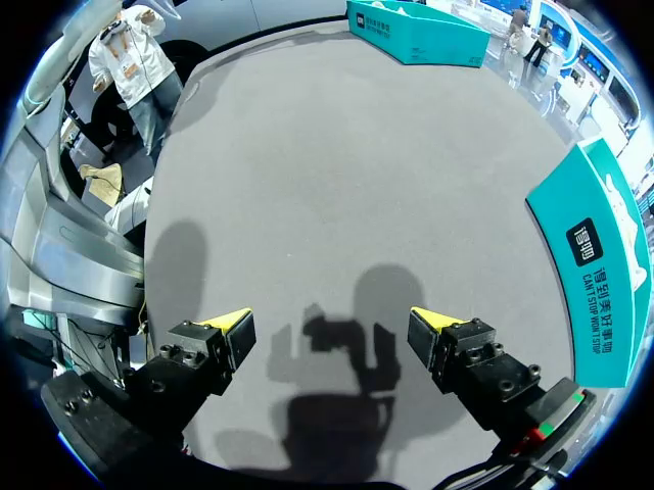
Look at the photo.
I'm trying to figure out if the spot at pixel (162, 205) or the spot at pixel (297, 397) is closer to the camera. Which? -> spot at pixel (297, 397)
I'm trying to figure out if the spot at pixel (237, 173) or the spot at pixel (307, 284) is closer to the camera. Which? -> spot at pixel (307, 284)
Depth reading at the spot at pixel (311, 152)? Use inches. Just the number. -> 11.6
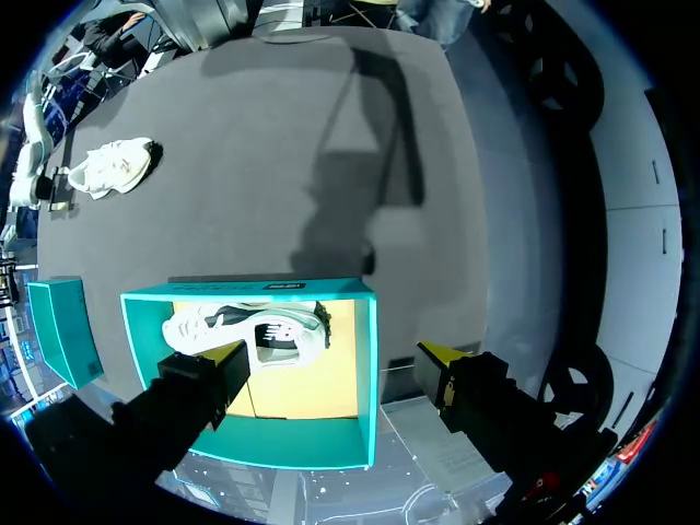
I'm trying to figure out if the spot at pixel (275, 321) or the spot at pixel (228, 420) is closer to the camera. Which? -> spot at pixel (275, 321)
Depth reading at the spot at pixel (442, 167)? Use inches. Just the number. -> 15.4
